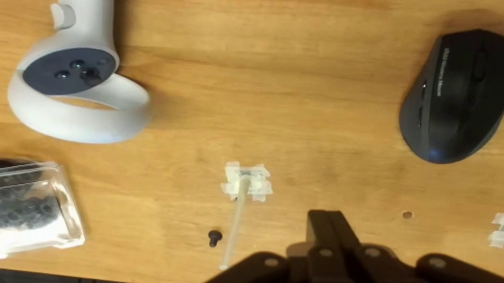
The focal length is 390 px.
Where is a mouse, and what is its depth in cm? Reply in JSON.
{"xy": [457, 99], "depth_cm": 25.9}
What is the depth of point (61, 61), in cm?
27.9
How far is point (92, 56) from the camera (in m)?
0.288
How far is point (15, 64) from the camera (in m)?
0.330
